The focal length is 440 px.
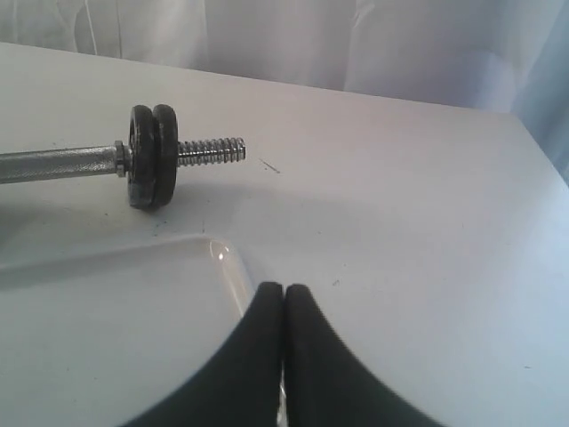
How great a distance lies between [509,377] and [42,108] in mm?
560

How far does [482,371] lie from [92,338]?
0.827 feet

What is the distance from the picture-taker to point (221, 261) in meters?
0.352

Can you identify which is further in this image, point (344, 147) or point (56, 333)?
point (344, 147)

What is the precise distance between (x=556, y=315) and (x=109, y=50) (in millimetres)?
715

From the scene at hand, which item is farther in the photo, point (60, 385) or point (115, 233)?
point (115, 233)

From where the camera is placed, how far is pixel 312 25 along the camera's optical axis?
65.4cm

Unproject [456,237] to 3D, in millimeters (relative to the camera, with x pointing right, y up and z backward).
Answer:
(152, -39, -388)

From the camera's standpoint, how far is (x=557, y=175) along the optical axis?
0.492 m

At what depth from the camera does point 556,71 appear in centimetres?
61.3

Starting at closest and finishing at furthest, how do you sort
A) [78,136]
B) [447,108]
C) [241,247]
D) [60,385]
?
[60,385] → [241,247] → [78,136] → [447,108]

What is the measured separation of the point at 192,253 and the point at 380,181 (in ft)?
0.690

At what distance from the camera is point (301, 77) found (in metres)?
0.699

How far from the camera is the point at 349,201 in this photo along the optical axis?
16.71 inches

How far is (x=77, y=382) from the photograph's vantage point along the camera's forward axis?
0.263 metres

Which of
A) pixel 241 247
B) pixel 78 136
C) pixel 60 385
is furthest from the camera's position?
pixel 78 136

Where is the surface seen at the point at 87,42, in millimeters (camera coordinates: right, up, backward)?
(-323, 250, -730)

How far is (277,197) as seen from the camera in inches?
16.73

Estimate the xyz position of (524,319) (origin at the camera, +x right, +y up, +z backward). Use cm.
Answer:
(17.3, -9.0, -31.7)

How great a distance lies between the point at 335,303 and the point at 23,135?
396mm

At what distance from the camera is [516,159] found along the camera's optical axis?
0.512 m

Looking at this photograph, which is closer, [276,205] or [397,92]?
[276,205]

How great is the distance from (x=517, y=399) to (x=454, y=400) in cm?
3.9
